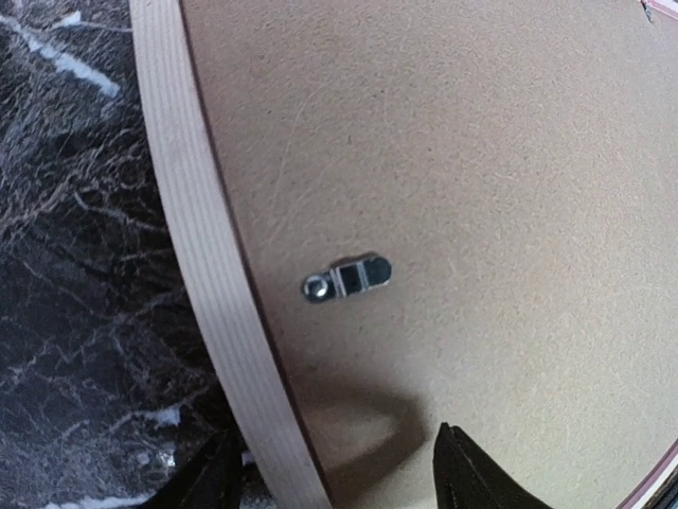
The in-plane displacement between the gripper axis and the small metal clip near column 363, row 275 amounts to 7 millimetres to the right and 41 millimetres up.
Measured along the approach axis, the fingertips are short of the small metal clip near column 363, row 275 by 28 millimetres.
